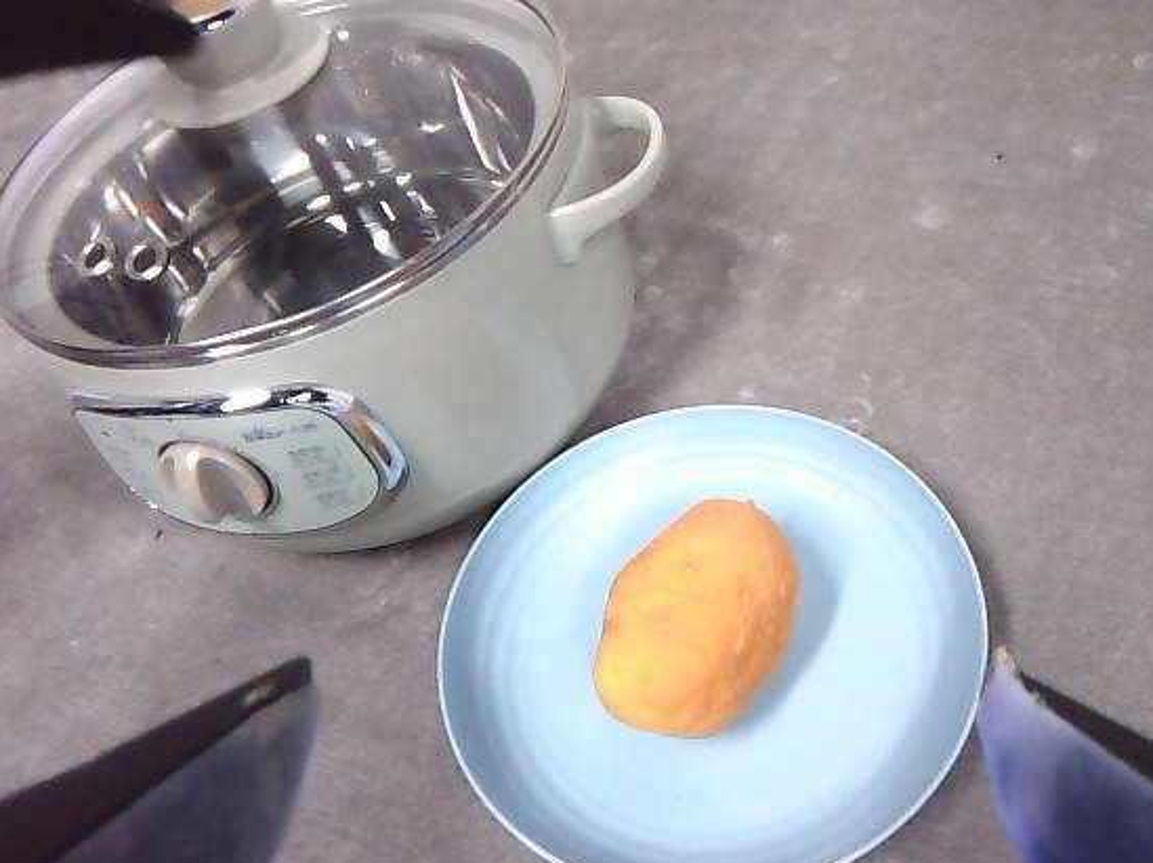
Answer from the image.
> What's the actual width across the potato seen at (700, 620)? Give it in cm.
6.3 cm
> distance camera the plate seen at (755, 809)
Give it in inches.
12.8 in
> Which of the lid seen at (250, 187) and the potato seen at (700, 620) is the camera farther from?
The lid
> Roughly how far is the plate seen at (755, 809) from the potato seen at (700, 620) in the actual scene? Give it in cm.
7.1 cm
